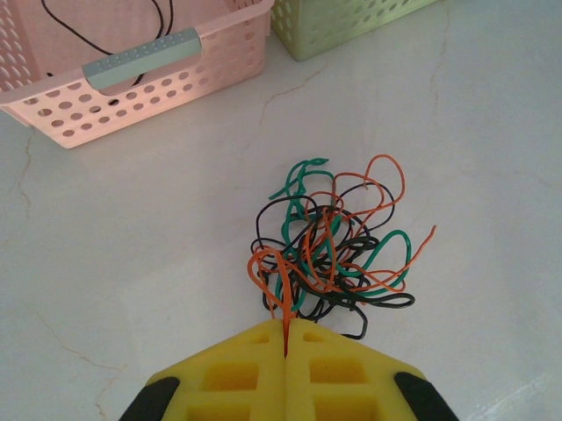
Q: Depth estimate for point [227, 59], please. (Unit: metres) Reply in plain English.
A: In camera coordinates, point [227, 59] has a depth of 0.280 metres.
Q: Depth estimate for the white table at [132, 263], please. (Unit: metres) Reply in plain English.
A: In camera coordinates, the white table at [132, 263] has a depth of 0.268 metres.
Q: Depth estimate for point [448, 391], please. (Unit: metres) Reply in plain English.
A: In camera coordinates, point [448, 391] has a depth of 0.242 metres.
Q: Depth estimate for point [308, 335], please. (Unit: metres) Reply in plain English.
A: In camera coordinates, point [308, 335] has a depth of 0.082 metres.
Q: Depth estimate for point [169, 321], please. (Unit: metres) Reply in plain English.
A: In camera coordinates, point [169, 321] has a depth of 0.255 metres.
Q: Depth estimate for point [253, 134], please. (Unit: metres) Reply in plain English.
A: In camera coordinates, point [253, 134] has a depth of 0.305 metres.
